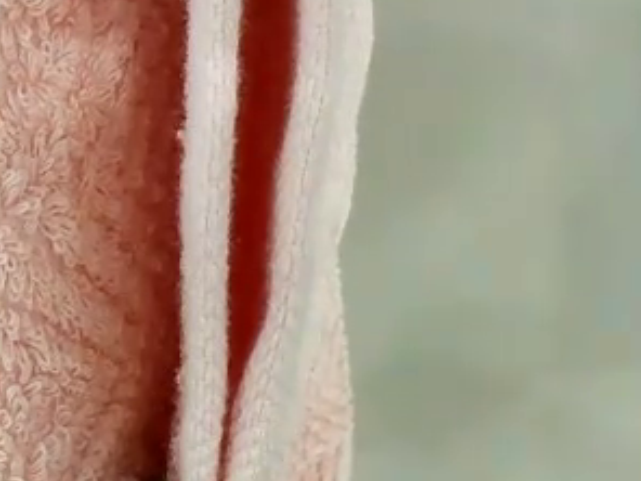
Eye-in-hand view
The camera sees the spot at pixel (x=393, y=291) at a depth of 54.6 cm.
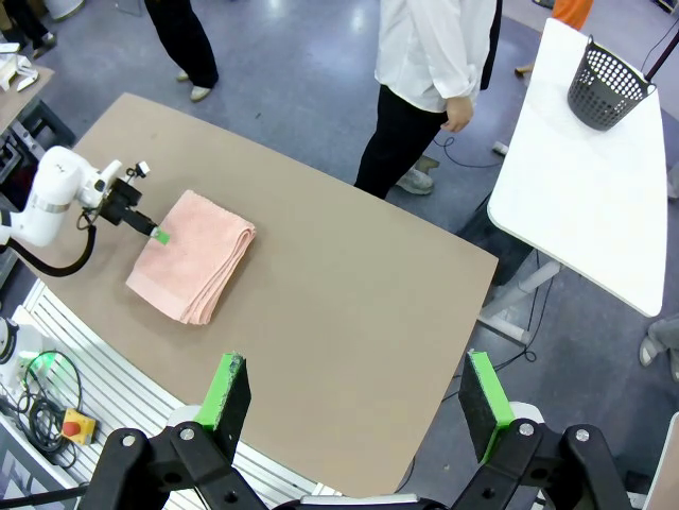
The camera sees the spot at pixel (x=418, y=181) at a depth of 186.0 cm.
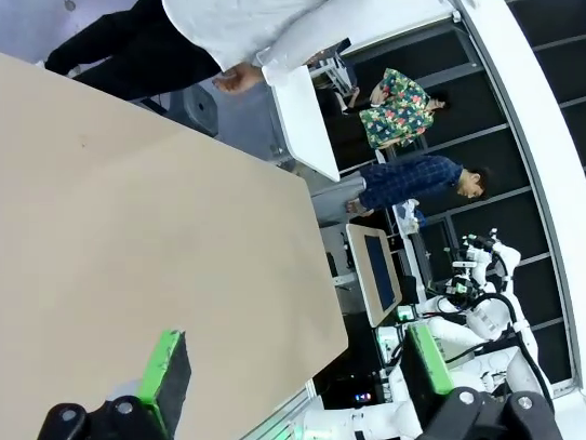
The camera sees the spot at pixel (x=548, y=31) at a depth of 320.9 cm.
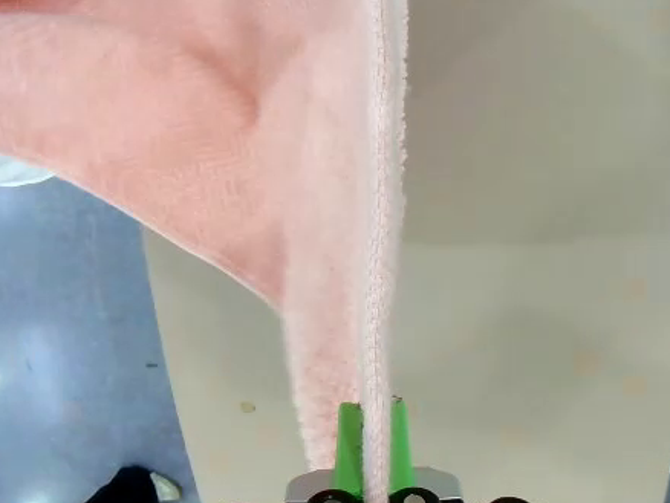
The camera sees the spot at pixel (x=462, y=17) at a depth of 47.8 cm.
